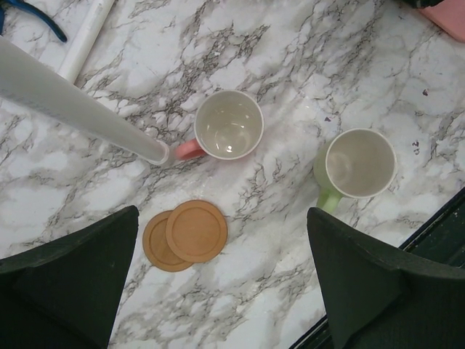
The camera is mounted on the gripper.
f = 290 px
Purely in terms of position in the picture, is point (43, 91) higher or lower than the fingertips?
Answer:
Higher
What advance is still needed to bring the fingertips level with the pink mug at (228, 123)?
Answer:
Roughly 246 mm
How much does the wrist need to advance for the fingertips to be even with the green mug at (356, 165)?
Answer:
Roughly 191 mm
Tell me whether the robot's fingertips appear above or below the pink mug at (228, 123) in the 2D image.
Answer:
Below
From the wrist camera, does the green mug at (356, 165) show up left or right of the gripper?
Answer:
Right
